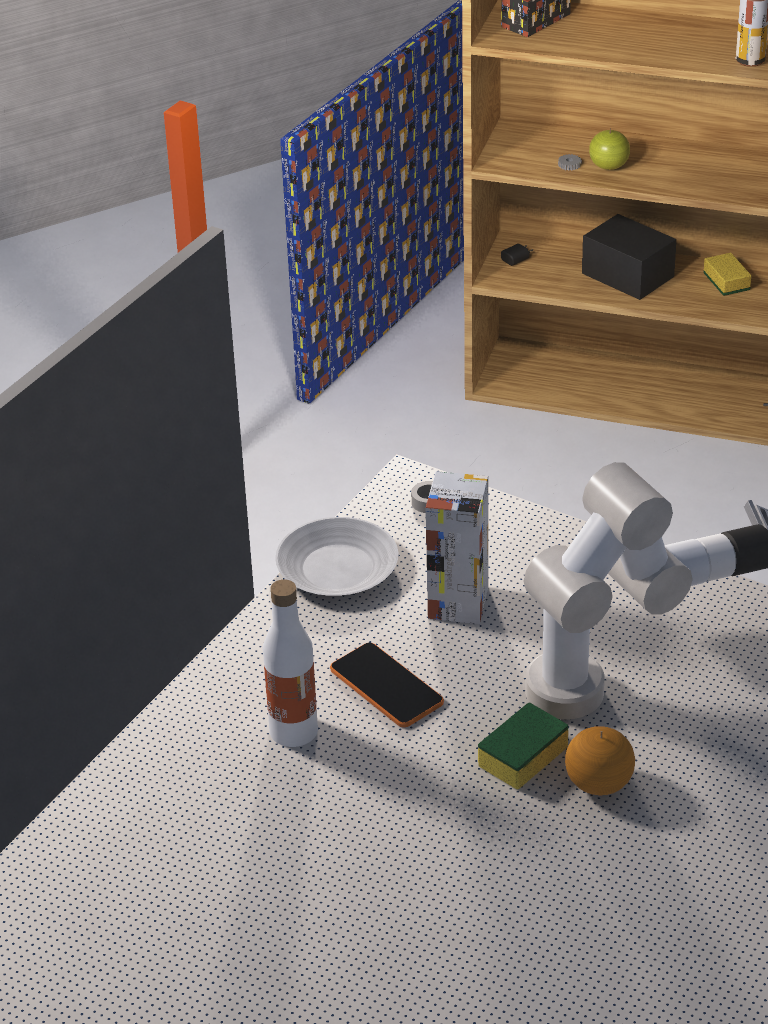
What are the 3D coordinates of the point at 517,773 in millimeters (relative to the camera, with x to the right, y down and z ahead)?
(158, 310, 2652)

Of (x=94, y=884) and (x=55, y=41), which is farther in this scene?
(x=55, y=41)

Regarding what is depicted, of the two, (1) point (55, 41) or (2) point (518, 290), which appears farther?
(1) point (55, 41)

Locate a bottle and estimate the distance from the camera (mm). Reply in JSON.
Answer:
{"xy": [289, 671], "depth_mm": 2660}

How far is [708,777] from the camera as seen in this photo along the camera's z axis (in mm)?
2679

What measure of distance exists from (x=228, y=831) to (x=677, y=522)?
73.07 inches

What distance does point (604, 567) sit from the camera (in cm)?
265.7

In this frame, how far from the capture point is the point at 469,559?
2.838 meters

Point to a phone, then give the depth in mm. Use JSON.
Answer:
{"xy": [387, 684], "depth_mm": 2809}

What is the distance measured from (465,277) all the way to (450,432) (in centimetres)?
32.1

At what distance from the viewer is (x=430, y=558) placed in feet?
9.348

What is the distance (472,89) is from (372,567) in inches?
58.40

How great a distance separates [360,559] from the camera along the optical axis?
9.867 feet

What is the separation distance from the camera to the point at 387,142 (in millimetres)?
4556

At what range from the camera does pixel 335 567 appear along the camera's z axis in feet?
9.829

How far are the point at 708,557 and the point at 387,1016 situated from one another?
74.1 centimetres

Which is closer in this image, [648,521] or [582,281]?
[648,521]

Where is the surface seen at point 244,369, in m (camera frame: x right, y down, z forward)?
(-0.295, -0.301, 4.733)

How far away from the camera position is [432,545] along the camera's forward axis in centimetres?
283.5
